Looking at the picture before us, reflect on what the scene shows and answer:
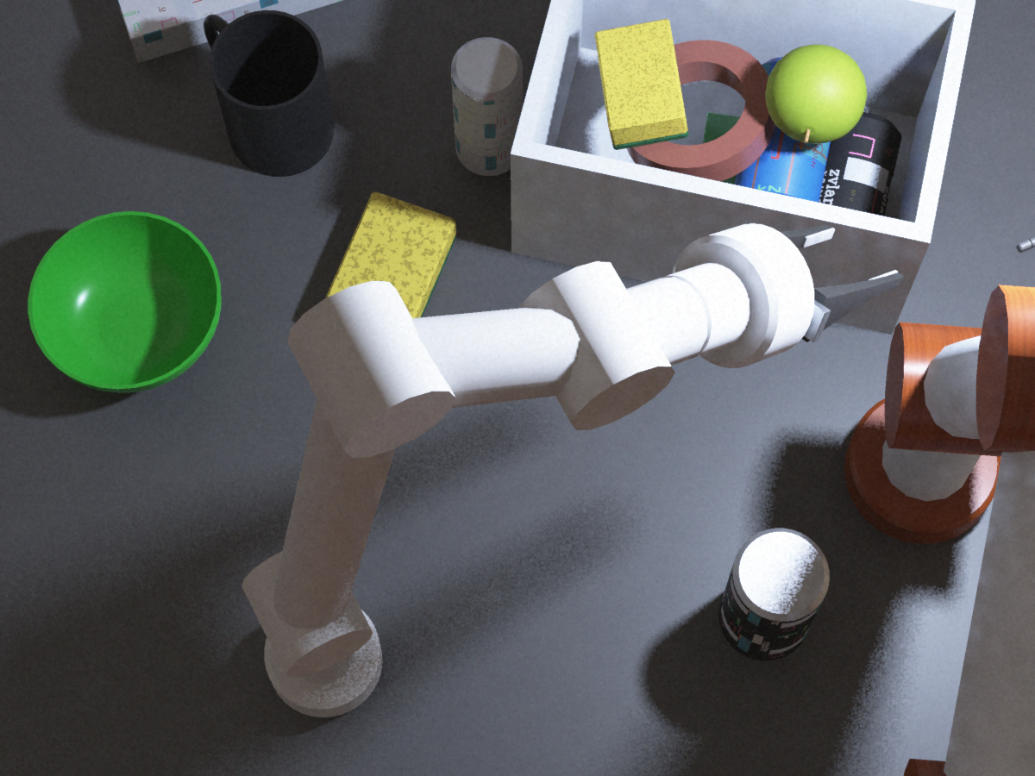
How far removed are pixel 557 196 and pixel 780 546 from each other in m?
0.306

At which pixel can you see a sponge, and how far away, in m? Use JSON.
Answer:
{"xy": [641, 84], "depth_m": 1.607}

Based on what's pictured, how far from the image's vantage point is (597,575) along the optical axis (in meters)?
1.628

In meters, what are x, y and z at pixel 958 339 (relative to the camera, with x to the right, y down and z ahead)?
(0.292, -0.032, 1.464)

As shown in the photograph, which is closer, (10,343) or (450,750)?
(450,750)

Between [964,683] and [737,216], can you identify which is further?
[737,216]

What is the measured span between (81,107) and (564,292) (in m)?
0.717

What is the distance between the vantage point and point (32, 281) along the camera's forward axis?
165.3 centimetres

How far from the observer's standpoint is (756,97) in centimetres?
162.2

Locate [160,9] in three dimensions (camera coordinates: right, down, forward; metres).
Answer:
(-0.283, -0.300, 1.752)

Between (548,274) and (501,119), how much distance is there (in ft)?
0.437

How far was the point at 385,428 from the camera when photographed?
3.709 ft

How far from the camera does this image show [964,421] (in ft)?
4.405

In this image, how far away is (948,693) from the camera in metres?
1.597

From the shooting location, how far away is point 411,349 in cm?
112.5

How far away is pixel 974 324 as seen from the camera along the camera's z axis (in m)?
1.698

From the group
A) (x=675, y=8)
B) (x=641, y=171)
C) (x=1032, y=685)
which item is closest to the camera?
(x=1032, y=685)

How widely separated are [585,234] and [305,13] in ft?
1.062
